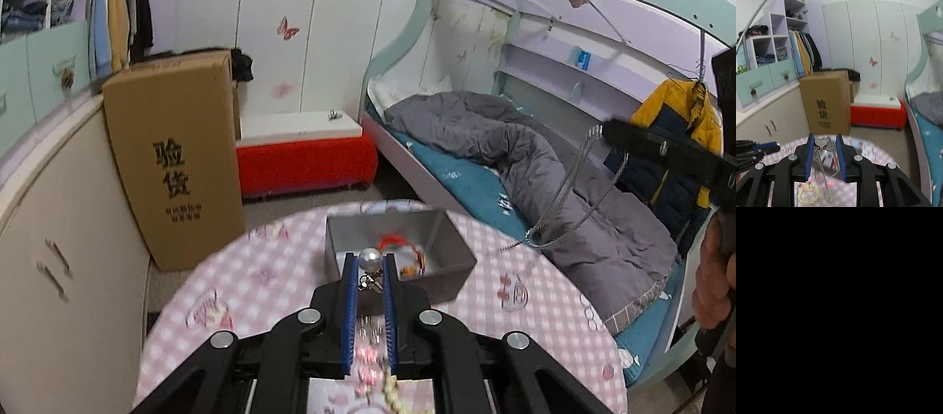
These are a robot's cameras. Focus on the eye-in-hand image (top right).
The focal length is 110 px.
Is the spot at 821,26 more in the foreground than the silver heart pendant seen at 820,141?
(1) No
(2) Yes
(1)
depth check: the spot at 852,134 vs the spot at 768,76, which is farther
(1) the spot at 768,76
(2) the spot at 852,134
(2)
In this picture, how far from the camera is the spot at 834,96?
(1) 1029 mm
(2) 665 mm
(1)
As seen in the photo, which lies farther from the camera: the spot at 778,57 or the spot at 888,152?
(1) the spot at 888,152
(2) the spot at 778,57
(1)
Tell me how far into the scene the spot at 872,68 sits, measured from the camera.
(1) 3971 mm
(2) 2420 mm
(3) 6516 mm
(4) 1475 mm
(4)
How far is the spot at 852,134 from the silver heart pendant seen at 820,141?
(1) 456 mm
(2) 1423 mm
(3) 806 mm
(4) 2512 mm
(2)
